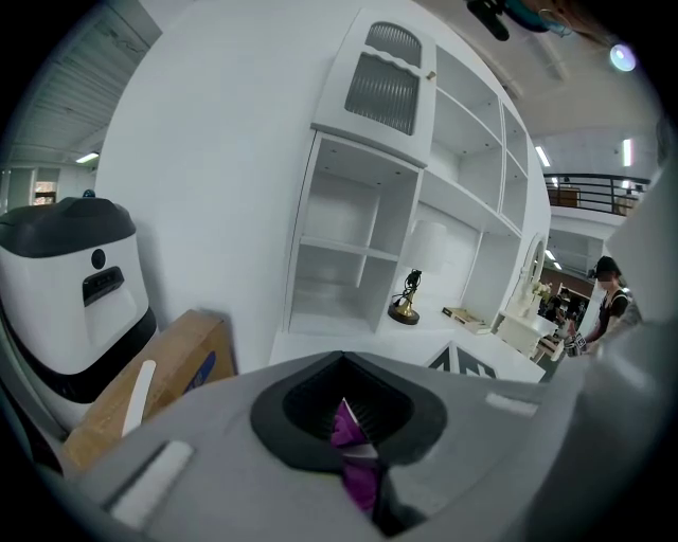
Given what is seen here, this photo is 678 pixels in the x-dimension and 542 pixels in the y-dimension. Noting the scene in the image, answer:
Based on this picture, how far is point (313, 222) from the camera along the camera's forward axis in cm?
56.9

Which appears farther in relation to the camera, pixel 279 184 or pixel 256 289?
pixel 256 289

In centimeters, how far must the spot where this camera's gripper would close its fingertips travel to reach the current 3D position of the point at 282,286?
29.7

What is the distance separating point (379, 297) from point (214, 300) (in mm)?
669

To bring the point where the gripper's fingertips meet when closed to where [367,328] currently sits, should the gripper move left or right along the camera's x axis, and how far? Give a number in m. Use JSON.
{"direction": "right", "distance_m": 0.073}

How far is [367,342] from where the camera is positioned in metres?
0.445

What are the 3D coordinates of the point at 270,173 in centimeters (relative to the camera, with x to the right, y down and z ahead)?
(-25.3, -35.8, 48.8)

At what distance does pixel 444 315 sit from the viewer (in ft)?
2.450

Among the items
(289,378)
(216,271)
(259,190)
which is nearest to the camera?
(289,378)

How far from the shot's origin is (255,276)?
585 millimetres

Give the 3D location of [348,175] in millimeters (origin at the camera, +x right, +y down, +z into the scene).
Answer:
(22, -335, 496)

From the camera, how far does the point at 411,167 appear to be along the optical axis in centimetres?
34.4

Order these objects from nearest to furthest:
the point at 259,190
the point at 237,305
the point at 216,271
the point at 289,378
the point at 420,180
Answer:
the point at 289,378 < the point at 420,180 < the point at 259,190 < the point at 216,271 < the point at 237,305

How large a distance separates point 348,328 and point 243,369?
0.688 m

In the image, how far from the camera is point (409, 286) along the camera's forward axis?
0.610 metres

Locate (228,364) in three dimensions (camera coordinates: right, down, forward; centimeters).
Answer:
(-45.6, 37.0, 51.2)

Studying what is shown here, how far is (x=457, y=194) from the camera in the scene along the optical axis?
423mm

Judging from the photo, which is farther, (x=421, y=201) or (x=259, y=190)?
(x=421, y=201)

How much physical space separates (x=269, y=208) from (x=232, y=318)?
496 mm

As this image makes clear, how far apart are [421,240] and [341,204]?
12.32 inches

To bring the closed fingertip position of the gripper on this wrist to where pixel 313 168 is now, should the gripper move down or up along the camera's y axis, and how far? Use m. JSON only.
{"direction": "up", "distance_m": 0.278}

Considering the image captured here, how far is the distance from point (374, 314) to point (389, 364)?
42.2 cm

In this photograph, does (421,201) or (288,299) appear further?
(421,201)

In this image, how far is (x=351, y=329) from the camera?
471 mm

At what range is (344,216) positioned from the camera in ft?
1.913

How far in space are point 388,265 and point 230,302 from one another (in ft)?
2.097

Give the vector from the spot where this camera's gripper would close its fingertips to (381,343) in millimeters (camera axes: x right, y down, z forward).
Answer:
(113, 159, 341)
